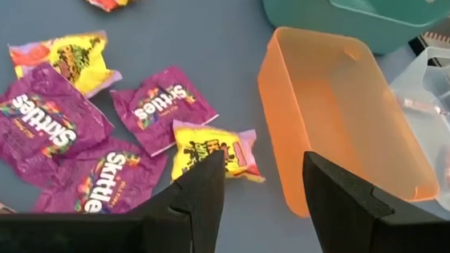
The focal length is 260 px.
What is the lateral distance, with direction, from the gripper tips to the magenta packet located at (166, 100)?
0.083 m left.

Is the orange bin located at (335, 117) to the gripper's left or to its right?
Right.

What vertical jog, in the gripper's own frame, puts the fingertips in line with the yellow packet located at (72, 52)?
0.027 m up.

